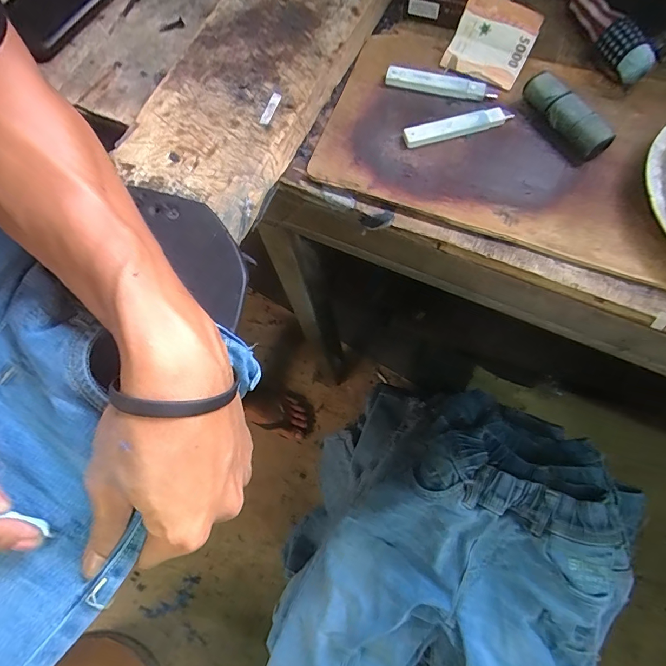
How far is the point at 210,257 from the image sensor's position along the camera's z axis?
288 millimetres

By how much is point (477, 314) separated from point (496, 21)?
0.63m

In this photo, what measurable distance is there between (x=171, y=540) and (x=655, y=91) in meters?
0.49

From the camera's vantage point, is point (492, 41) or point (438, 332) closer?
point (492, 41)

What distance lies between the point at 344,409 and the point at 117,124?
0.84 meters

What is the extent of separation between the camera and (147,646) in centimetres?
92.2

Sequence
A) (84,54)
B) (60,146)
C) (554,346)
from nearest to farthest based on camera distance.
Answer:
(60,146), (84,54), (554,346)

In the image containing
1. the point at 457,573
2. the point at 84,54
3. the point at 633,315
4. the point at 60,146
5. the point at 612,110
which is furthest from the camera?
the point at 457,573

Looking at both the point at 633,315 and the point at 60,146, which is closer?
the point at 60,146

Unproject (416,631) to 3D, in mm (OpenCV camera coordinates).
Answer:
(114, 405, 527)

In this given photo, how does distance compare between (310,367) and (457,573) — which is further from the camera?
(310,367)

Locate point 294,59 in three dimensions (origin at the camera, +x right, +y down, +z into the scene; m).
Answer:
(-0.031, -0.228, 0.354)

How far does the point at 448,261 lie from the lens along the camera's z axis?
0.35 m

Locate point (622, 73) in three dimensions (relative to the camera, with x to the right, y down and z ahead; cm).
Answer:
(24.1, -21.5, 34.0)

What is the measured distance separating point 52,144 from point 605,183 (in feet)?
1.26

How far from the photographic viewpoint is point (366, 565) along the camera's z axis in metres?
0.56

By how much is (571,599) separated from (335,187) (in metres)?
0.51

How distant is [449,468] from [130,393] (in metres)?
0.37

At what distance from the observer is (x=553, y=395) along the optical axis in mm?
1006

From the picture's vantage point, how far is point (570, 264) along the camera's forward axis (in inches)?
11.76

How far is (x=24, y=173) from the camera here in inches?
9.29

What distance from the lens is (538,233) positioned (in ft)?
1.00

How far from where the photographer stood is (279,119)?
0.33m
